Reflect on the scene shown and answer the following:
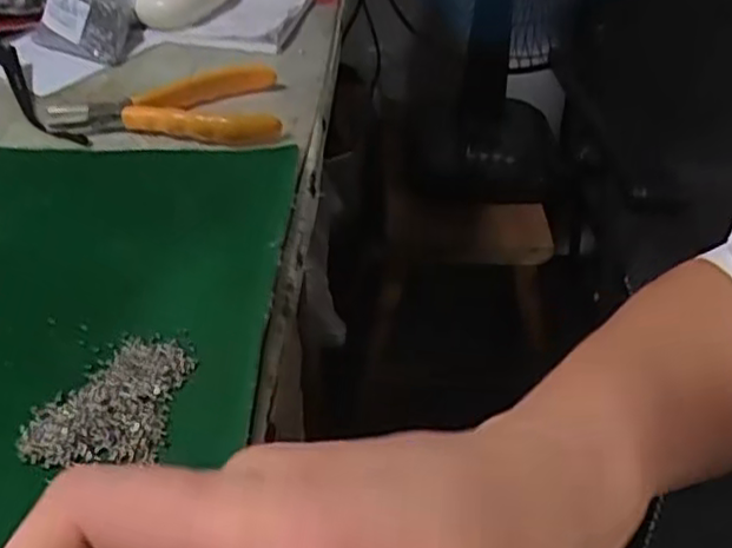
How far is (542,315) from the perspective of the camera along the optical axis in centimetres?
122.8

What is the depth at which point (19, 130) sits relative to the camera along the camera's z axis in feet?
1.597

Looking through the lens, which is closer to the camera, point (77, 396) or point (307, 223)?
point (77, 396)

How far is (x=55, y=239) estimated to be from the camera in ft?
1.320

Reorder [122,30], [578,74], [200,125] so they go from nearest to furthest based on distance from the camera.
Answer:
[200,125] → [122,30] → [578,74]

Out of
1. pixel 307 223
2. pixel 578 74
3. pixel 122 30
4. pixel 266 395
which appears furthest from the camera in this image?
pixel 578 74

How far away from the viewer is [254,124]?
0.473 meters

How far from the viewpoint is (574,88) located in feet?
3.936

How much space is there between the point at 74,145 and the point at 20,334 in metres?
0.165

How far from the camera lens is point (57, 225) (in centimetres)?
41.1

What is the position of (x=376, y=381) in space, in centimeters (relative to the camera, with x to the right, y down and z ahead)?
(1.7, 17.1, 122.9)

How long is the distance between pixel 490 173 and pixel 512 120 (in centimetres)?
28.4

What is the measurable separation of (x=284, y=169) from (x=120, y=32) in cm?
21.2

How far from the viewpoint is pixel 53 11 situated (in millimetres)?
554

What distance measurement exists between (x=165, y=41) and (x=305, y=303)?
15.54 inches

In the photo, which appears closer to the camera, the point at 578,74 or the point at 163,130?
the point at 163,130

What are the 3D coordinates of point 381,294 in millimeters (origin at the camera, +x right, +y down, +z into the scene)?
(23, 29, 1125)

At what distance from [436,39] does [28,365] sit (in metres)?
0.844

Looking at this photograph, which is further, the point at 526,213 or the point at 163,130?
the point at 526,213

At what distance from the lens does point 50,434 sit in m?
0.306

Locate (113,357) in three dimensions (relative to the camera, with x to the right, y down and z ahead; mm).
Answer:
(-109, 36, 337)

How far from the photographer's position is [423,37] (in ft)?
3.458

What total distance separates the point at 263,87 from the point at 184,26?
0.116 metres
